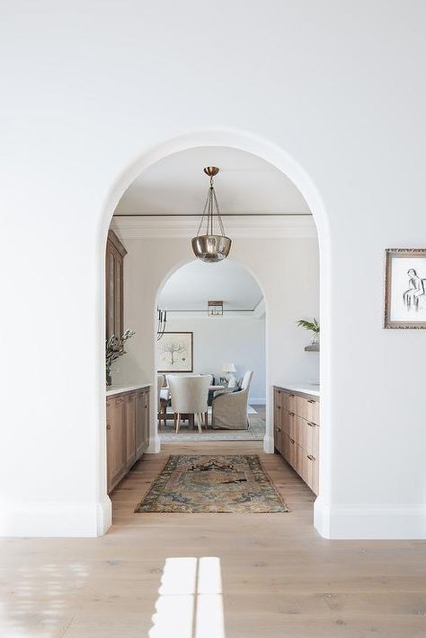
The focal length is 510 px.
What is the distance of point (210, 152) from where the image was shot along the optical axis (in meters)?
4.12

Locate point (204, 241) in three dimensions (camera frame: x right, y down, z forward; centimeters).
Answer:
(-8, -69, 457)

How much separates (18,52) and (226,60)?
1.24 metres

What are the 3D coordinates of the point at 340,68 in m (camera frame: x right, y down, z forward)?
(0.76, -1.49, 3.04)

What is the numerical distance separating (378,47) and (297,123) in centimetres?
66

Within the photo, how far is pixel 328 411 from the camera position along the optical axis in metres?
3.02

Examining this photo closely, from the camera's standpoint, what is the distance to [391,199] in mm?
3023

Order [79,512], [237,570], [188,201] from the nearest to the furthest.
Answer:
[237,570] → [79,512] → [188,201]

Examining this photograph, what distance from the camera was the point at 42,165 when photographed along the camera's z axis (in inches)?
120

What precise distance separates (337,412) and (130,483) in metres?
2.20

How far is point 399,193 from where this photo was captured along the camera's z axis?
9.93 ft

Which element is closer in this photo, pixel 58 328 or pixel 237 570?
pixel 237 570

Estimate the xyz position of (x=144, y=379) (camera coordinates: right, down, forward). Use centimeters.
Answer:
(-82, 72, 608)

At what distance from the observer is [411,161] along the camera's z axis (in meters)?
3.03

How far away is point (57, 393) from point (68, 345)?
0.96 ft

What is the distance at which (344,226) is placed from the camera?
119 inches

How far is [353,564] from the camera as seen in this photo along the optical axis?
2562mm

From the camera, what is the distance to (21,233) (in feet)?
10.0

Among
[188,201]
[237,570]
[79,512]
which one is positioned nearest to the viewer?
[237,570]

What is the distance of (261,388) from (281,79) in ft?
37.4

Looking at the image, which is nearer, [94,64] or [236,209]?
[94,64]

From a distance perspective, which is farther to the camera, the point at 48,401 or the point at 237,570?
the point at 48,401

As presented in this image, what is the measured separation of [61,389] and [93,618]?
1338 millimetres
